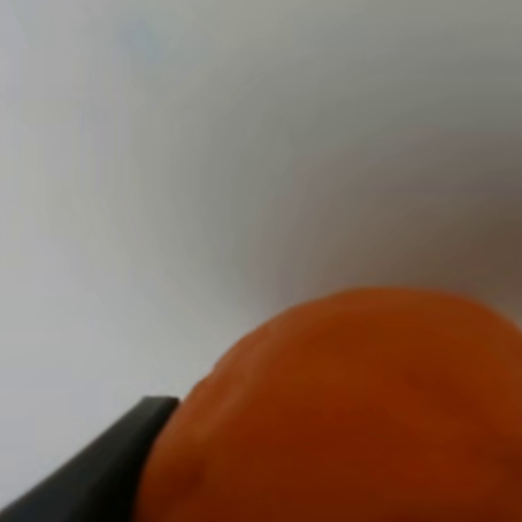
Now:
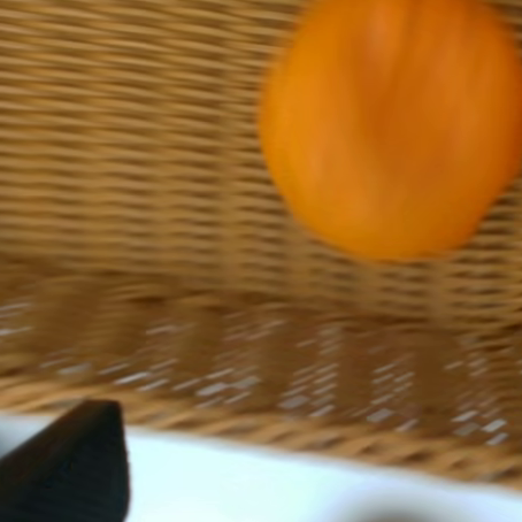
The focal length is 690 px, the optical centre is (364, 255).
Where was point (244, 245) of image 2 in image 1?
out of view
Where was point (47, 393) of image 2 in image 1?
out of view
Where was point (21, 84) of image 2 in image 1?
out of view
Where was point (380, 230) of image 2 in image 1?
out of view
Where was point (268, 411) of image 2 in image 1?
out of view
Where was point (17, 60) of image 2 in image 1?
out of view
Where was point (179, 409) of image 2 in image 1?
out of view
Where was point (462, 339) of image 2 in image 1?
out of view
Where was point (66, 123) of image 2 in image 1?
out of view
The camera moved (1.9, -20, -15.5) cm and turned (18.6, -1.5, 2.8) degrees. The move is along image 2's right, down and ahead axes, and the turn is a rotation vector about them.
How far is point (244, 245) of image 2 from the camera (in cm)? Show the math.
In image 1: out of view, so can't triangulate
Depth ≈ 24.3 cm
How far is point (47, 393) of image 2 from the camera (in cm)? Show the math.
In image 1: out of view, so can't triangulate
Depth ≈ 19.2 cm
